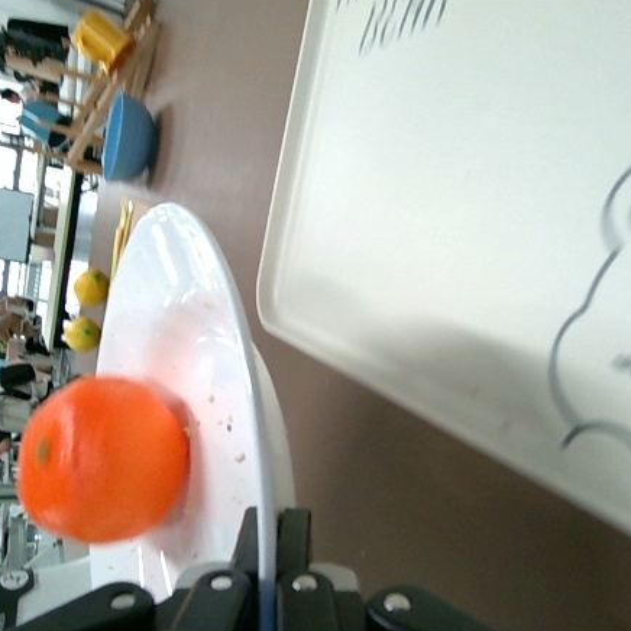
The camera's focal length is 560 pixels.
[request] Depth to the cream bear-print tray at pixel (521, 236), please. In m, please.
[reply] 0.213
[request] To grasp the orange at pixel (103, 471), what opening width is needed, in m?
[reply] 0.071
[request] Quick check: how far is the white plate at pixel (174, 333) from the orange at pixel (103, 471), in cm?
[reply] 6.4
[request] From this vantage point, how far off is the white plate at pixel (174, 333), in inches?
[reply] 9.7
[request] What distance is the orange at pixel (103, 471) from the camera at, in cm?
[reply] 23.0
